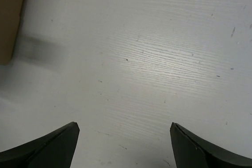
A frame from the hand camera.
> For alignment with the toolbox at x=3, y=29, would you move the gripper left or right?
left
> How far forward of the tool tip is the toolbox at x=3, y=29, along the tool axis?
23.5 centimeters
